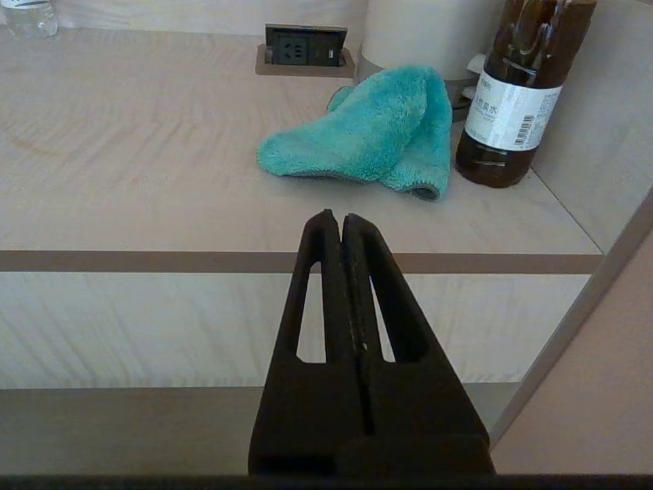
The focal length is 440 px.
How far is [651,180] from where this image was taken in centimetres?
29.5

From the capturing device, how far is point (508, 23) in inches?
12.62

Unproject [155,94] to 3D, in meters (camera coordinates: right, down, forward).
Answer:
(-0.201, -0.176, 0.501)

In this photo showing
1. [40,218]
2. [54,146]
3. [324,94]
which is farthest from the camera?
[324,94]

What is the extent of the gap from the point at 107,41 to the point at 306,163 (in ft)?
1.51

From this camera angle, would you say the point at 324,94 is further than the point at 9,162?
Yes

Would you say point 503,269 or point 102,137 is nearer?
point 503,269

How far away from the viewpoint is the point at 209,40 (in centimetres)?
65.5

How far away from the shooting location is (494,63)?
1.105ft

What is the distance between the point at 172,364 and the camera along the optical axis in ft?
1.24

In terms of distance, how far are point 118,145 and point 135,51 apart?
26.9 centimetres

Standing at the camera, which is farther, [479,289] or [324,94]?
[324,94]

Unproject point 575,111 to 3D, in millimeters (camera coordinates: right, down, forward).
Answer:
(201, -108, 358)

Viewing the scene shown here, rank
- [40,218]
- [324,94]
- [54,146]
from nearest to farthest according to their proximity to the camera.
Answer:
1. [40,218]
2. [54,146]
3. [324,94]

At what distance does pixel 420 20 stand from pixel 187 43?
1.230 ft

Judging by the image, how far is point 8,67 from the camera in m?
0.52

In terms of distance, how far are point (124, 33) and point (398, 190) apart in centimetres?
54.3

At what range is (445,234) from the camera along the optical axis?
0.34 m

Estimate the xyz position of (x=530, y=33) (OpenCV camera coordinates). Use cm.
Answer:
(14.3, -14.9, 30.9)

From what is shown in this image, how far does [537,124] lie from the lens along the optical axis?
1.135ft

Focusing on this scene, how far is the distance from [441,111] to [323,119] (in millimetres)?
105

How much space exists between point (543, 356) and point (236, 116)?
1.292 ft

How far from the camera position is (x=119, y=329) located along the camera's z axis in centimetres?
34.1
